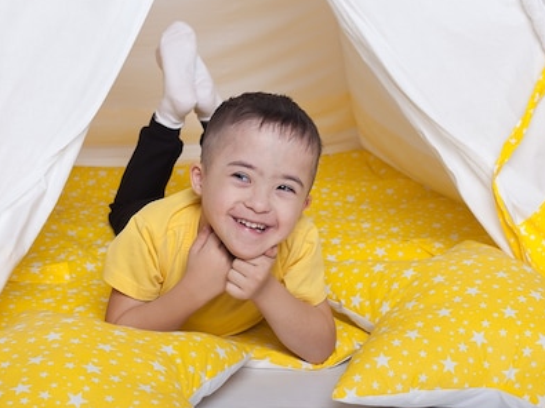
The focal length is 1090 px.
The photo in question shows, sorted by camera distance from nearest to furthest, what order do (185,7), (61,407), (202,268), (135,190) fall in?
(61,407) < (202,268) < (135,190) < (185,7)

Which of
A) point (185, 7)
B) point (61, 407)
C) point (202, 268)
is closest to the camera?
point (61, 407)

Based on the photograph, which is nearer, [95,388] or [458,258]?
[95,388]

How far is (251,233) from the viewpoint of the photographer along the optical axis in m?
1.48

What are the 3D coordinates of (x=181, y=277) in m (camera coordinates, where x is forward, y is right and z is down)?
(1.60, -0.13, 0.11)

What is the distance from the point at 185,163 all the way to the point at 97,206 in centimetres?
29

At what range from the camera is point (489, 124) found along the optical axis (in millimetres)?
1804

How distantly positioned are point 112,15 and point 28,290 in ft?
1.67

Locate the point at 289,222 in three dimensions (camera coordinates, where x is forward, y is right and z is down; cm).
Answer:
(149, 2, 3)

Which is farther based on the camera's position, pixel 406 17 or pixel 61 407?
pixel 406 17

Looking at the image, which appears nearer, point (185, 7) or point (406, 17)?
point (406, 17)

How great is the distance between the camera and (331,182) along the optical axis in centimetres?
245

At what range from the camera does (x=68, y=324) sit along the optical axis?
1444mm

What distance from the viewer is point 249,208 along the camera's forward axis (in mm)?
1475

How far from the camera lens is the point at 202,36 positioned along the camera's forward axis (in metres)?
2.57

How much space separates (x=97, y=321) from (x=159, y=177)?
0.62m

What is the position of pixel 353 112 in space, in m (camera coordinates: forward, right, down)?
(2.64, 0.20, -0.22)

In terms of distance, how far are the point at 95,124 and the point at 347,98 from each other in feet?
2.01

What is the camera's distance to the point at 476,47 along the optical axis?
179cm

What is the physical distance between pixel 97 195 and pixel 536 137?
3.28 feet

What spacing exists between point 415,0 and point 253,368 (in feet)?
2.10

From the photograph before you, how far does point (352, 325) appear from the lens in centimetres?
179

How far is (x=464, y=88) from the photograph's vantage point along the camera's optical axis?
1793 mm
